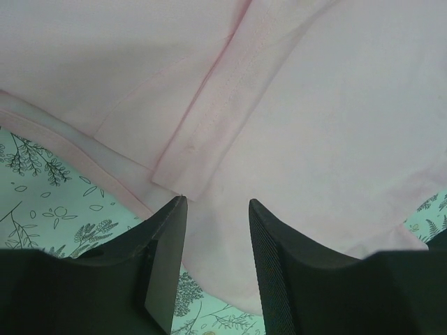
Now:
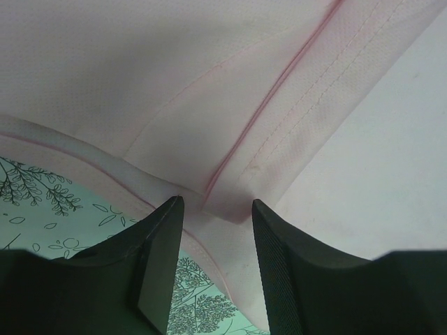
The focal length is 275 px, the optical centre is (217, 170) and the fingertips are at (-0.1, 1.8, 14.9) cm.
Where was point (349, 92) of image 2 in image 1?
[250, 91]
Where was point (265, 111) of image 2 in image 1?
[195, 105]
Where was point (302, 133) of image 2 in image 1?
[222, 121]
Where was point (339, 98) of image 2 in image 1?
[243, 95]
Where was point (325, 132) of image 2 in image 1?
[239, 120]
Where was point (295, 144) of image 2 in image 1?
[219, 130]
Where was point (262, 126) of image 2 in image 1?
[194, 116]
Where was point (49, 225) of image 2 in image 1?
[45, 194]
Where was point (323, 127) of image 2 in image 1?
[237, 116]
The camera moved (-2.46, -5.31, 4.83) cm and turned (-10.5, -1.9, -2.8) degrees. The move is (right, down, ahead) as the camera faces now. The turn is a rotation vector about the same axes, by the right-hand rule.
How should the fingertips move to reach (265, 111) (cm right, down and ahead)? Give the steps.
In image 1: (195, 105)
Lens distortion: small
Without the rotation = (195, 105) rotated by (10.5, 1.9, 2.8) degrees = (208, 48)
Shift in y = 48 - 111 = -63 px
Pixels from centre = 48 - 170 = -122 px
Depth = (focal length × move down - pixels from centre × move ahead) / shift = (275 × (-5.31) - (-122) × 4.83) / (-63) = (-1460.25 - (-589.26)) / (-63) = -870.99 / (-63) = 13.8 cm
Right of the camera = (x - centre x) × depth / focal length = (265 - 217) × 13.8 / 275 = 2.4 cm
Down from the camera = (y - centre y) × depth / focal length = (111 - 170) × 13.8 / 275 = -3.0 cm
From the fingertips = (right, down, depth) - fingertips = (2.4, -3.0, 13.8) - (-0.1, 1.8, 14.9) = (2.5, -4.8, -1.1) cm
Between the fingers? no
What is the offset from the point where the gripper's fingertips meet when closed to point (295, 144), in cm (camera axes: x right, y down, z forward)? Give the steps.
In image 1: (219, 130)
Lens distortion: small
Without the rotation = (219, 130) rotated by (10.5, 1.9, 2.8) degrees = (232, 77)
Shift in y = 77 - 144 = -67 px
Pixels from centre = 77 - 170 = -93 px
Depth = (focal length × move down - pixels from centre × move ahead) / shift = (275 × (-5.31) - (-93) × 4.83) / (-67) = (-1460.25 - (-449.19)) / (-67) = -1011.06 / (-67) = 15.1 cm
Right of the camera = (x - centre x) × depth / focal length = (295 - 217) × 15.1 / 275 = 4.3 cm
Down from the camera = (y - centre y) × depth / focal length = (144 - 170) × 15.1 / 275 = -1.4 cm
From the fingertips = (right, down, depth) - fingertips = (4.3, -1.4, 15.1) - (-0.1, 1.8, 14.9) = (4.4, -3.2, 0.2) cm
Between the fingers? no
